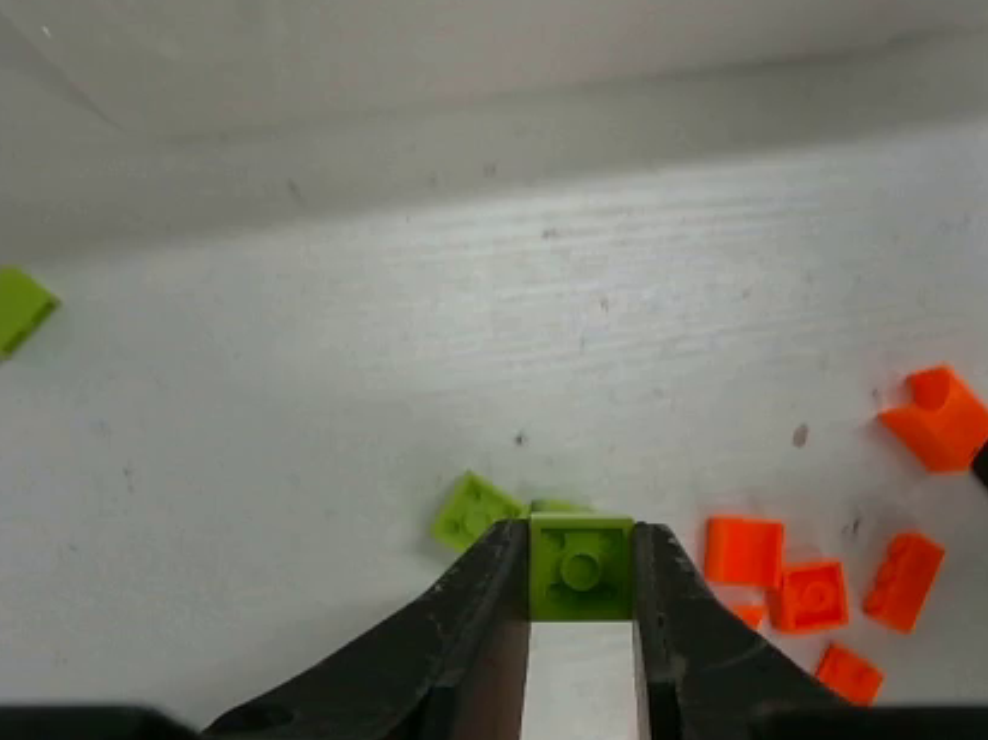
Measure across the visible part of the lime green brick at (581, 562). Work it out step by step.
Real span ≈ 1.6 cm
Endpoints: (581, 512), (581, 618)
Apparent span = 618 − 512 = 106 px
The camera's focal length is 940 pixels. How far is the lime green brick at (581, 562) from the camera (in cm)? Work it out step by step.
Distance = focal length × real span / apparent span = 940 × 1.6 / 106 = 14.2 cm
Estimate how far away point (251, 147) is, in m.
0.202
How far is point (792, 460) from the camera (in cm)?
23.3
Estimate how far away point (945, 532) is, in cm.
24.5
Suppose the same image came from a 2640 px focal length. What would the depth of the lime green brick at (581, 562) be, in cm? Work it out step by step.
Distance = focal length × real span / apparent span = 2640 × 1.6 / 106 = 39.8 cm
